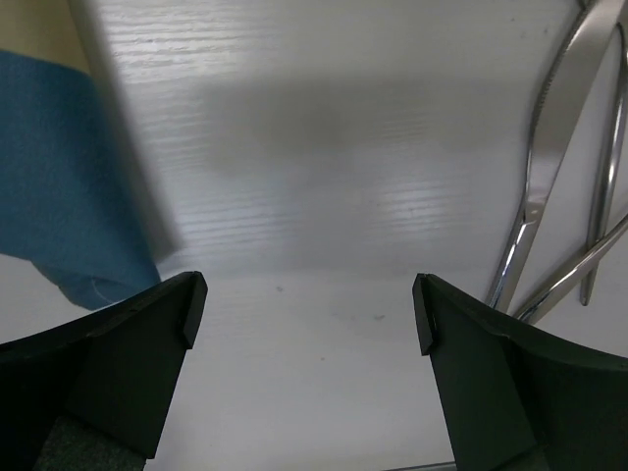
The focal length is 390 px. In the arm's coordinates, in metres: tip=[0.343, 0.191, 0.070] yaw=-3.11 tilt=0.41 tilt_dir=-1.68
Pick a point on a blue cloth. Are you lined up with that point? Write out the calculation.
Blue cloth: pixel (59, 196)
Where the gripper would land: (305, 223)
Error right in the image ≈ -0.101 m
Error up in the image ≈ 0.027 m
Image right, in the arm's axes = (cos(yaw), sin(yaw)) = (cos(-3.11), sin(-3.11)) = (-1.000, -0.032)
Image up, in the arm's axes = (-sin(yaw), cos(yaw)) = (0.032, -1.000)
Move = error right * image right + error up * image up = -0.101 * (-1.000, -0.032) + 0.027 * (0.032, -1.000) = (0.102, -0.024) m
New position = tip + move = (0.343, 0.191) + (0.102, -0.024) = (0.445, 0.167) m
Distance to move = sqrt(0.102^2 + (-0.024)^2) = 0.105 m
Lined up (within 0.02 m)? 0.105 >= 0.02, so no
